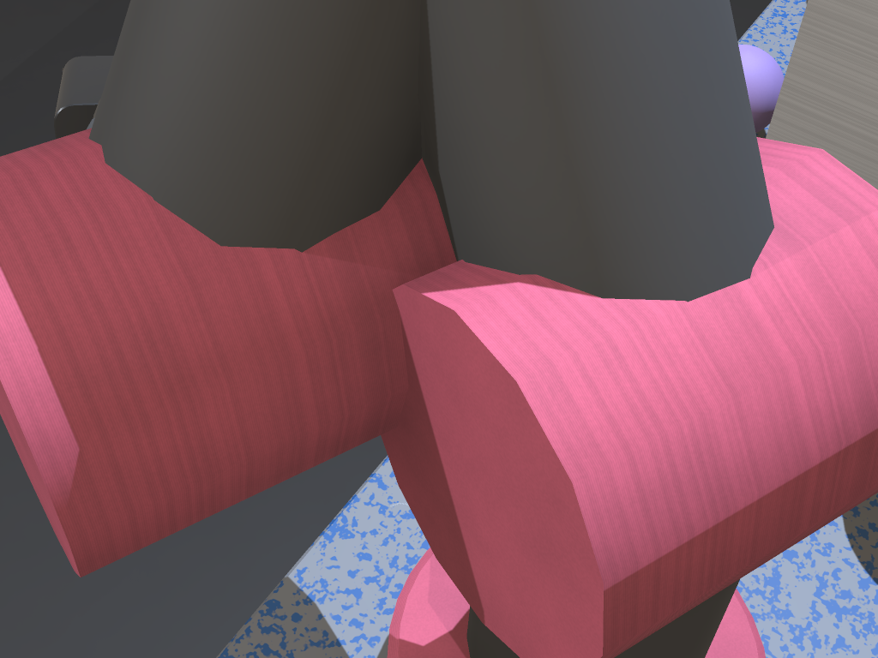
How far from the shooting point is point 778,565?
0.468m

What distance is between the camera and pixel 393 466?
320 millimetres

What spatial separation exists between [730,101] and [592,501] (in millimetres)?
95

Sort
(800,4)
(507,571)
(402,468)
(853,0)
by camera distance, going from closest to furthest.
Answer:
(507,571)
(402,468)
(853,0)
(800,4)

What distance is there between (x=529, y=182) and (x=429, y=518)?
111 mm

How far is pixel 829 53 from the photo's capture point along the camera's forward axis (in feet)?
1.851

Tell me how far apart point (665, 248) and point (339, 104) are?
7.8 cm

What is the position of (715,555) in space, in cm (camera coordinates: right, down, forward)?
(6.3, 5.1, 25.0)

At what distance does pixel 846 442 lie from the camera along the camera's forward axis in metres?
0.259

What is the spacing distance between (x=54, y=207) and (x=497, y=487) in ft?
0.392

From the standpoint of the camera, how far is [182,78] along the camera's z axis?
24.3cm

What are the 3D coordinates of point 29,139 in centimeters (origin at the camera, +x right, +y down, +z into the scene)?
(-67.4, -31.3, 182.0)

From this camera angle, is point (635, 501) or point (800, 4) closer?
point (635, 501)

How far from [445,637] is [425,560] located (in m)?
0.033

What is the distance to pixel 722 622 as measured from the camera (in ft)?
1.344

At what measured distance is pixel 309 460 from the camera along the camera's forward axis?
288mm

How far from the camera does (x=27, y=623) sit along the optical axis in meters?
1.230

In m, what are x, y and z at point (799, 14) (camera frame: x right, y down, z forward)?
(0.252, -0.220, 0.773)

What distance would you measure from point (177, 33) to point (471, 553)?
149mm

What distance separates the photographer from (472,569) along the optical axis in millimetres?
296

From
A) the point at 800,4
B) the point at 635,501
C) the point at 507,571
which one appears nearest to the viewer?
the point at 635,501

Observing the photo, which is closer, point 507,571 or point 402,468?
point 507,571
